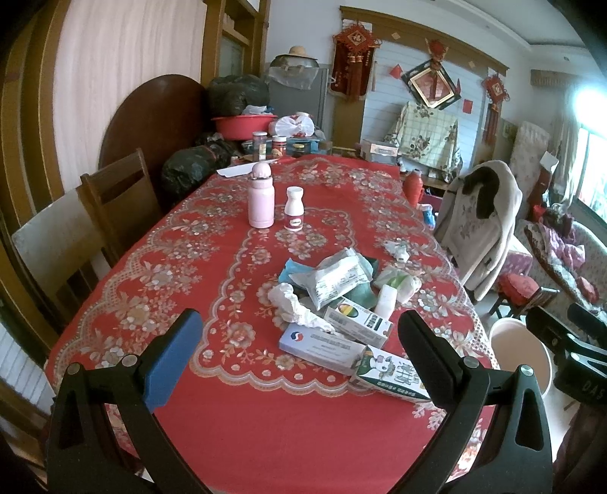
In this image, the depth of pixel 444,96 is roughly 2121 millimetres.
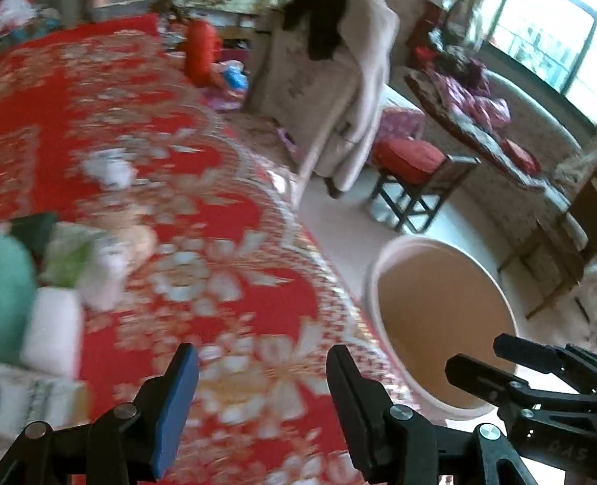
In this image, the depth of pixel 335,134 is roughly 766 millimetres.
